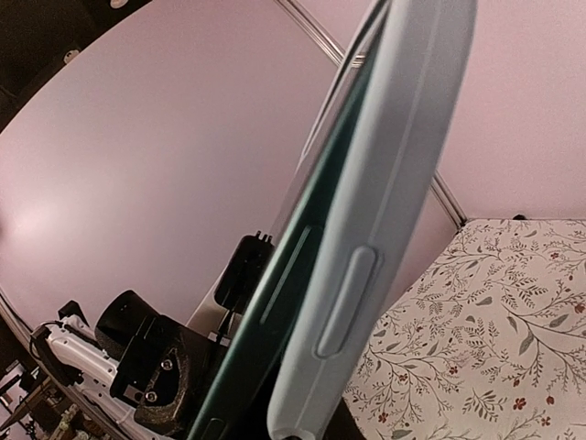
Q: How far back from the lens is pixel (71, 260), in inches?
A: 22.6 in.
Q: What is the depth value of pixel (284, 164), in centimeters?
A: 67.1 cm.
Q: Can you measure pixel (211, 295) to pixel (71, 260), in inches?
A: 23.0 in.
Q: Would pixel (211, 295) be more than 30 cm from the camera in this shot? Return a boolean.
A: False
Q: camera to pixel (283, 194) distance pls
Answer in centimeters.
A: 67.1 cm.
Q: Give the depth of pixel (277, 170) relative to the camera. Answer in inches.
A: 26.3 in.
